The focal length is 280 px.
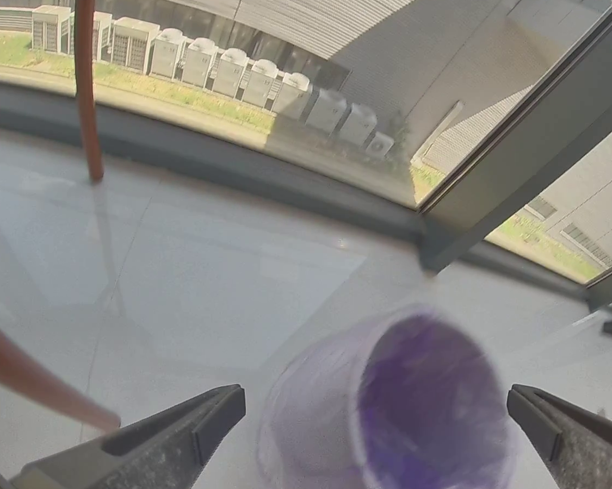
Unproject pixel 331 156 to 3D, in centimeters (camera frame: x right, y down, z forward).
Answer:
(5.3, -20.4, 64.2)

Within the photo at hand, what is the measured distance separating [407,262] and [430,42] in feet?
1.67

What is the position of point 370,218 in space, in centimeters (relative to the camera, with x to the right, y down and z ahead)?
(15.5, -6.5, 67.2)

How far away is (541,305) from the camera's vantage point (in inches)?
35.54

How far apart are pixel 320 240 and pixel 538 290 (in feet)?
3.45

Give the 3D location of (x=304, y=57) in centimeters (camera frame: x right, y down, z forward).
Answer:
(-1.6, -34.1, 47.0)

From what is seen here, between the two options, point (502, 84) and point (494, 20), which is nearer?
point (494, 20)

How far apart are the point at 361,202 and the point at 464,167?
272 millimetres

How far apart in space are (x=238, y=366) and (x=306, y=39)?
55.3 centimetres

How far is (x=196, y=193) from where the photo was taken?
0.57 meters

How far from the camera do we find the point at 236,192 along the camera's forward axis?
0.61 m

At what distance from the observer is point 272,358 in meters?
0.44

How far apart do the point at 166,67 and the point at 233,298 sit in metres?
0.45

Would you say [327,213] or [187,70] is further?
[327,213]

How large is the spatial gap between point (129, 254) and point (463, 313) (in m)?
0.77

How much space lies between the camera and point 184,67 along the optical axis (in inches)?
19.04

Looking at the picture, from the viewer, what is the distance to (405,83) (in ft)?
1.61

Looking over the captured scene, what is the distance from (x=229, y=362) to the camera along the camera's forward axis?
414 mm

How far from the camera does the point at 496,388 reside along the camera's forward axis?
0.887 ft

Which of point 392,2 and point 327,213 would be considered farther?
point 327,213

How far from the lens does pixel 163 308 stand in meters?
0.42
